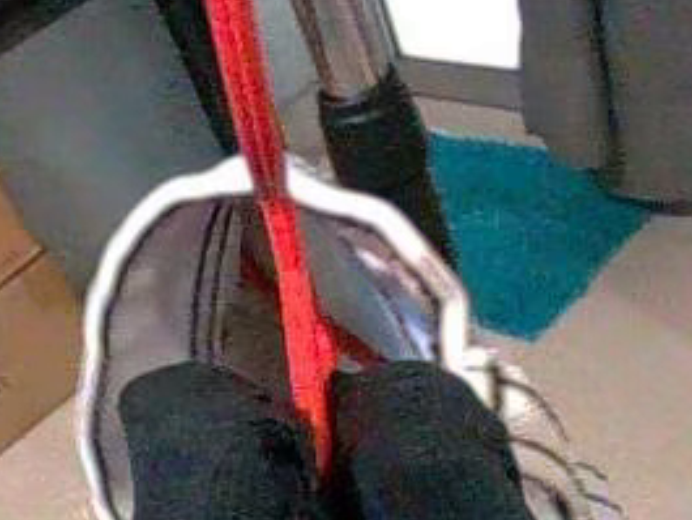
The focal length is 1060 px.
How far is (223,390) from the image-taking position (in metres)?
0.089

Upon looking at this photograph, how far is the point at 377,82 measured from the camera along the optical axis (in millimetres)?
366

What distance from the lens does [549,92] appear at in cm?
122.9

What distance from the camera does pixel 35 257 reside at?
4.457 feet

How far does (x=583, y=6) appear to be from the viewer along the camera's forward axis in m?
1.155

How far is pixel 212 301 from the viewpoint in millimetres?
179

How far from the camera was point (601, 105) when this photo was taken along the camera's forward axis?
3.980 feet

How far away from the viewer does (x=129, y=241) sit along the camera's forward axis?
0.173 meters

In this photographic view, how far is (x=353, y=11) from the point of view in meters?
0.355
